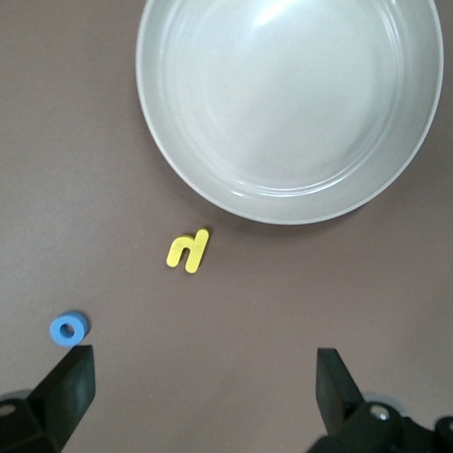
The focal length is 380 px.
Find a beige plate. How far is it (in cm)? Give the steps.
Position in the image: (290, 90)
Opposite edges: (140, 102), (437, 102)
Apparent size = 437 − 140 = 297 px
True size ≈ 19.4 cm
Distance = focal length × true size / apparent size = 380 × 19.4 / 297 = 24.8 cm
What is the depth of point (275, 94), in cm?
26.4
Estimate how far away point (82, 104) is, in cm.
26.2
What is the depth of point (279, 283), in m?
0.292
